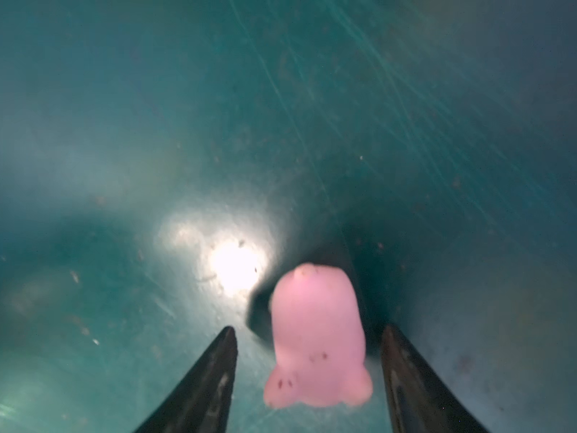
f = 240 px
(1) Measure the width of the pink pig from the image. In cm, please.
Solution: 3.1 cm
(2) Depth to the pink pig, please. In cm, please.
Solution: 7.9 cm
